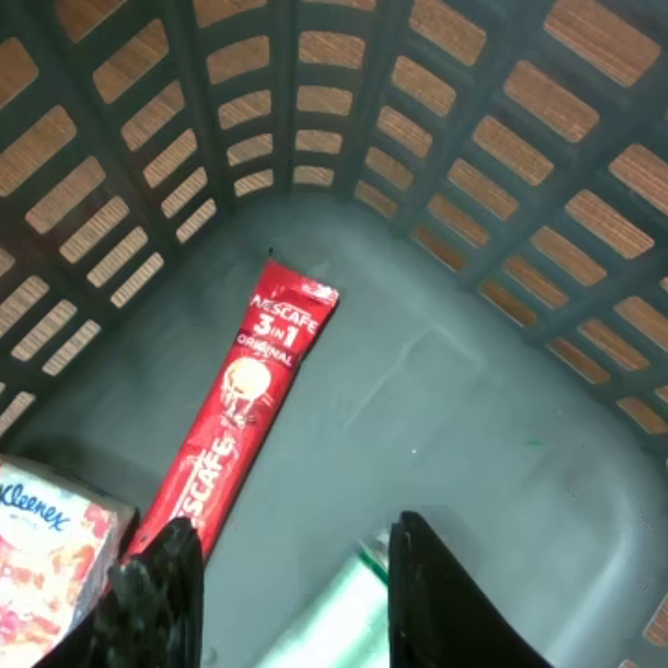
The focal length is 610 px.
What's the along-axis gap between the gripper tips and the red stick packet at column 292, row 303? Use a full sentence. The axial distance from the jaws to the red stick packet at column 292, row 303 is 0.157 metres.
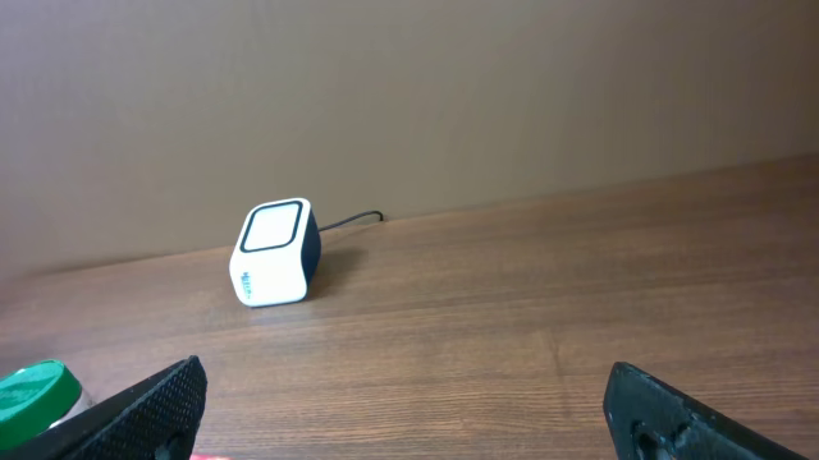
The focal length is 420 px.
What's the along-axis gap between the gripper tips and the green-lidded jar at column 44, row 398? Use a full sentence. The axial distance from the jaws to the green-lidded jar at column 44, row 398 is 0.139 metres.
